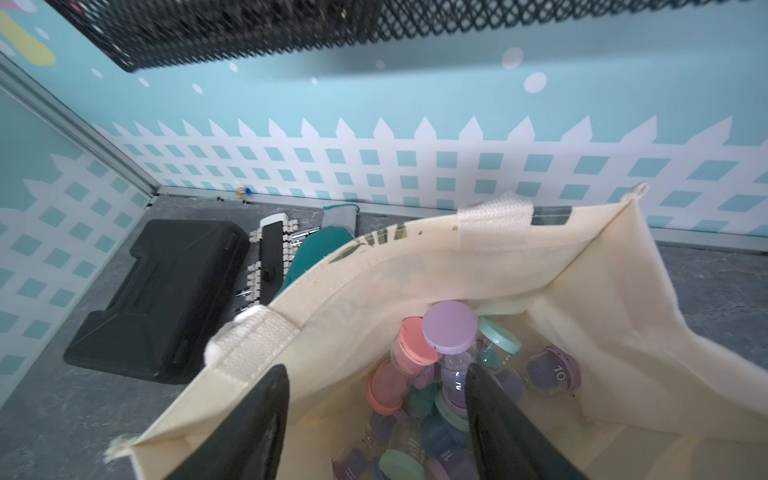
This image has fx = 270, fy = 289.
Could you tell me how far to the left or right the lilac hourglass at <450, 329> is from the fingers, in meters? Answer: Just about 0.056 metres to the right.
Is the gripper going to be short of the lilac hourglass at <450, 329> even after moving 0.055 metres in the direction it points? Yes or no? Answer: Yes.
